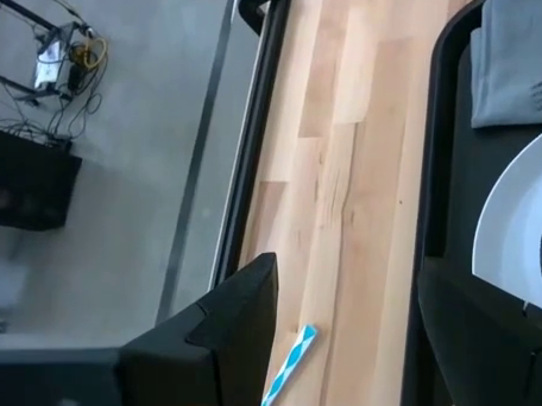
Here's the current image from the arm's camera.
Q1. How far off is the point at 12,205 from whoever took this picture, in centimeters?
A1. 227.9 cm.

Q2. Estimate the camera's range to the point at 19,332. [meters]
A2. 2.515 m.

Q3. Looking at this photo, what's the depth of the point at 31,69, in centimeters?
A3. 299.1 cm.

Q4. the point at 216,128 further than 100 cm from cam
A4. Yes.

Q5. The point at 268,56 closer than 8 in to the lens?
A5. No.

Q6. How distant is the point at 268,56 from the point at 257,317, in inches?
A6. 18.7 in.

